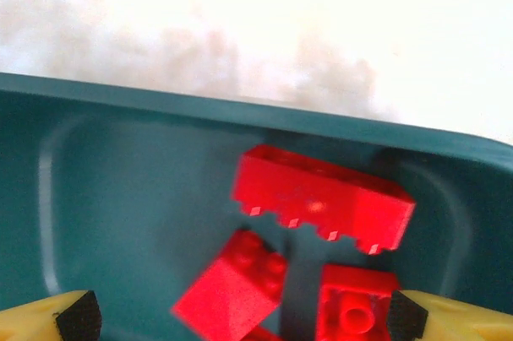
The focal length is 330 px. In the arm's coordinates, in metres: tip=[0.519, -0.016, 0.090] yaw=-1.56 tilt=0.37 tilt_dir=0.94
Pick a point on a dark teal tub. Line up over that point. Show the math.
Dark teal tub: pixel (124, 196)
Where the gripper would land: (287, 223)
Error right in the image ≈ -0.089 m
Error up in the image ≈ 0.007 m
Image right, in the arm's axes = (cos(yaw), sin(yaw)) = (cos(-1.56), sin(-1.56)) = (0.011, -1.000)
Image up, in the arm's axes = (-sin(yaw), cos(yaw)) = (1.000, 0.011)
Move = error right × image right + error up × image up = -0.089 × (0.011, -1.000) + 0.007 × (1.000, 0.011) = (0.006, 0.089) m
Target = tip + move = (0.519, -0.016) + (0.006, 0.089) = (0.525, 0.073) m
Length of the move = √(0.006² + 0.089²) = 0.089 m
Lined up before the move (within 0.02 m)? 0.089 ≥ 0.02, so no
